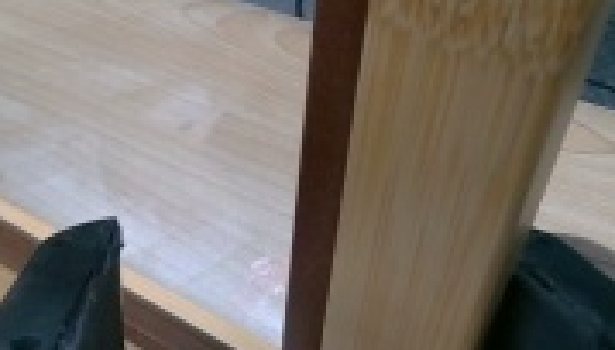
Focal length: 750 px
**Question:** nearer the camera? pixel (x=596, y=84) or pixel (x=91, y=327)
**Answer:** pixel (x=91, y=327)

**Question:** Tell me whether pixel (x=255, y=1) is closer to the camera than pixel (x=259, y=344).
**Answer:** no

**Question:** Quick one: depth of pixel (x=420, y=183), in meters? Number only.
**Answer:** 0.066

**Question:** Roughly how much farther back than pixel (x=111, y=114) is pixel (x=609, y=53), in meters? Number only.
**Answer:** 0.996

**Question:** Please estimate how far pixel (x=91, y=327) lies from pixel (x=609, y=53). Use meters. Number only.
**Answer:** 1.330

